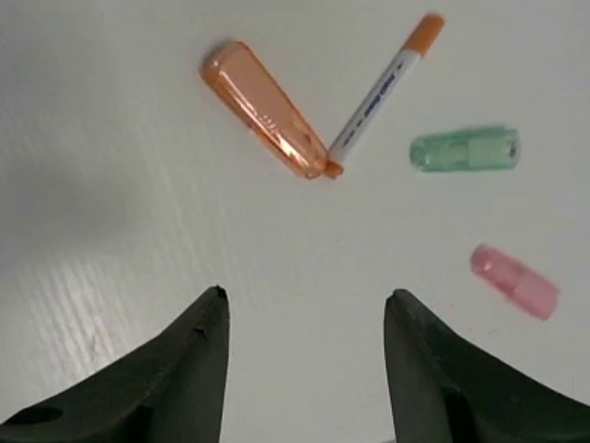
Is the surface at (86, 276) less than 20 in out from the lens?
Yes.

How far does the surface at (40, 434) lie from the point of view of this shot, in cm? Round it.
The surface at (40, 434) lies at roughly 6 cm from the camera.

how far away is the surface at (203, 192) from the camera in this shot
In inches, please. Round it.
The range from the camera to the surface at (203, 192) is 12 in.

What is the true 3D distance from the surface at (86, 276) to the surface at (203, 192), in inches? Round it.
Going straight from the surface at (86, 276) to the surface at (203, 192) covers 3 in.

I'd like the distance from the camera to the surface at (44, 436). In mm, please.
Looking through the camera, the surface at (44, 436) is about 64 mm away.

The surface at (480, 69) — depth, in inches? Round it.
Along the camera's viewing axis, the surface at (480, 69) is 15 in out.

